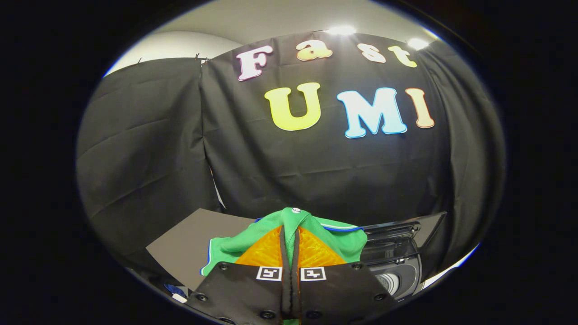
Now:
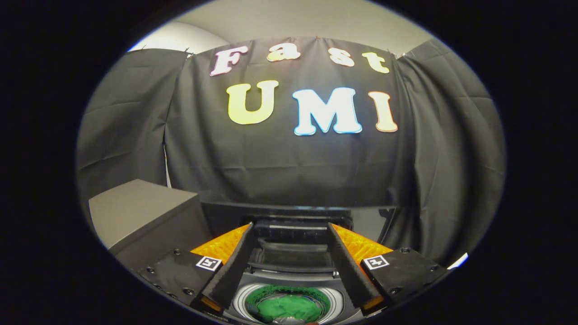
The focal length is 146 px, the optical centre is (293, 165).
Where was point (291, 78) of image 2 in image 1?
[330, 79]
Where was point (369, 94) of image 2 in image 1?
[406, 91]
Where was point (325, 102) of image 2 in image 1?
[370, 103]
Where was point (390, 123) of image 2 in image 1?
[428, 119]
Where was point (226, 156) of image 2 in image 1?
[279, 164]
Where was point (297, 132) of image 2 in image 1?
[348, 135]
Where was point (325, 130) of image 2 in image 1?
[374, 131]
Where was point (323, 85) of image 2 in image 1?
[365, 86]
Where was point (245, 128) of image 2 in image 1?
[294, 135]
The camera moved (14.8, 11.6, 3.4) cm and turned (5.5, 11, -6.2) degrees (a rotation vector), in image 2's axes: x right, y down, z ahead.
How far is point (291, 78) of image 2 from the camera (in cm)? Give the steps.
Match in image 1: (330, 79)
Lens distortion: too large to triangulate
Estimated depth ≈ 72.1 cm
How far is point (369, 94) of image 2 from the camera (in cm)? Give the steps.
Match in image 1: (406, 91)
Lens distortion: too large to triangulate
Estimated depth ≈ 68.4 cm
